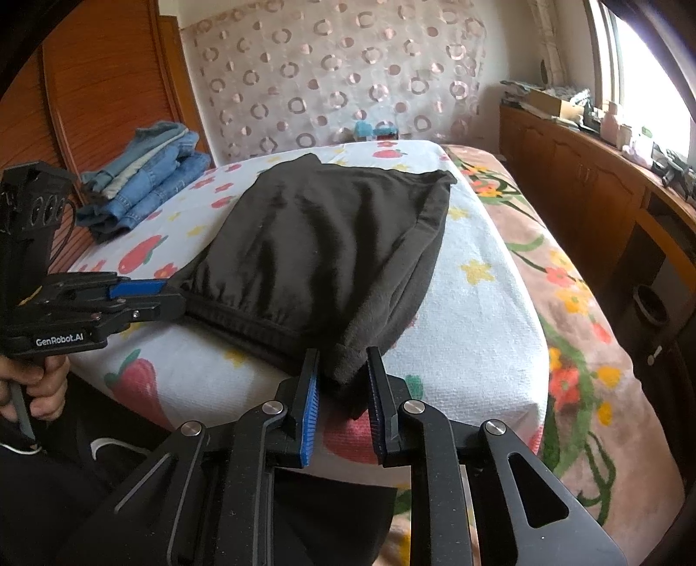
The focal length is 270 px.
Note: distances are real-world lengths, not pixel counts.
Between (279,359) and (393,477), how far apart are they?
0.280ft

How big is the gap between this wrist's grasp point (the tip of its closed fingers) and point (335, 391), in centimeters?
2.1

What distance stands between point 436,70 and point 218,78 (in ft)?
5.63

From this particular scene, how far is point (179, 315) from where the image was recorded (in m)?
0.16

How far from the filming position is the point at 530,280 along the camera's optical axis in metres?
0.48

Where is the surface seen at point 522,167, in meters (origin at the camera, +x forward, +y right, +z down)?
(1.374, 1.225, -0.817)

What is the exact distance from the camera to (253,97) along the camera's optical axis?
1677 millimetres

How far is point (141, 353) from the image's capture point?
15.1 centimetres

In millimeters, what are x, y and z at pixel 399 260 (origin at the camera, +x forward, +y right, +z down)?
(159, 35, -17)

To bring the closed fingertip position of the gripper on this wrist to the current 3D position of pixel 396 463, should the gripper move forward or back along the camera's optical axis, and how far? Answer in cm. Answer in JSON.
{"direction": "back", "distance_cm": 6.5}

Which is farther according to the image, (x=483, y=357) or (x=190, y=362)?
(x=190, y=362)

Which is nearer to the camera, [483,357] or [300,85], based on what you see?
[483,357]

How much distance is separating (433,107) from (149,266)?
6.815 feet

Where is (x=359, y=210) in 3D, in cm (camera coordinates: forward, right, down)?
(22.1, 1.6, -6.7)

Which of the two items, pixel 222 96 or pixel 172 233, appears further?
pixel 222 96

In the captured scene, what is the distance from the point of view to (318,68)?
1.49 meters

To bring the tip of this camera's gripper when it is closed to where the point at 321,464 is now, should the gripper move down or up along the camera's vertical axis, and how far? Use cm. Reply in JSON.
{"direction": "down", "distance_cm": 4.9}

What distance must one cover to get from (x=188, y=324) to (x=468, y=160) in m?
1.29

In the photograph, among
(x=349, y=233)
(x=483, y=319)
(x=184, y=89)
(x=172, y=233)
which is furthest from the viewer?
(x=184, y=89)

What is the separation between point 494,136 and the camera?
160.5 centimetres

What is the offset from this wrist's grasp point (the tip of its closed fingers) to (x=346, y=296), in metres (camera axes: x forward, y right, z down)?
(0.017, 0.002, -0.032)

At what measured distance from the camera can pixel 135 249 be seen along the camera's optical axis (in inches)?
11.35

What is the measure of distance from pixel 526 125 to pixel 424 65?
83.2 cm

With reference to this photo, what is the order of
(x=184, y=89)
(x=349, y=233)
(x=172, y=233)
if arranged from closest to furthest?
(x=349, y=233), (x=172, y=233), (x=184, y=89)

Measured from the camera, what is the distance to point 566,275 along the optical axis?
463 millimetres

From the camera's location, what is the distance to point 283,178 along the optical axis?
28.2cm

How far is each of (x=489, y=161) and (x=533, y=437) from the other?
52.10 inches
